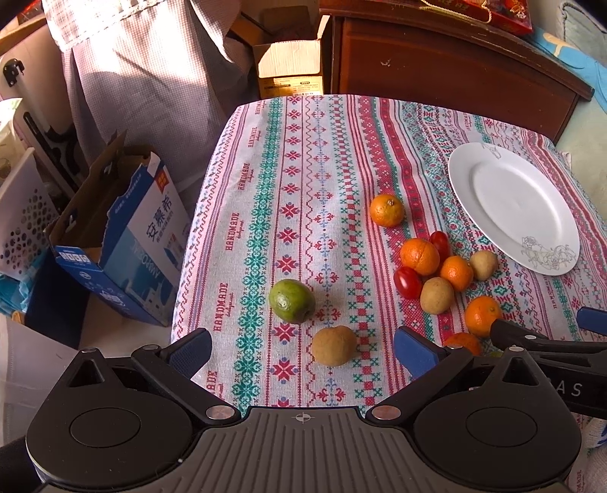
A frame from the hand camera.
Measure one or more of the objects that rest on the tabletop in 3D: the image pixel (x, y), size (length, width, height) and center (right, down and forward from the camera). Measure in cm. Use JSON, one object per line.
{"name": "brown round fruit", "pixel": [335, 346], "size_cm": [2.9, 2.4, 2.4], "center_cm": [2.0, 6.7, 17.7]}
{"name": "green round fruit", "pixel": [291, 300], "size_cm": [3.0, 2.6, 2.6], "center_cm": [-0.8, 4.1, 19.4]}
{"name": "brown round fruit", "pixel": [437, 296], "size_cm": [2.6, 2.4, 2.2], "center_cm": [10.1, 3.9, 19.8]}
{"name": "brown round fruit", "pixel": [484, 263], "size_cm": [2.4, 2.2, 2.2], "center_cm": [15.7, 1.7, 21.3]}

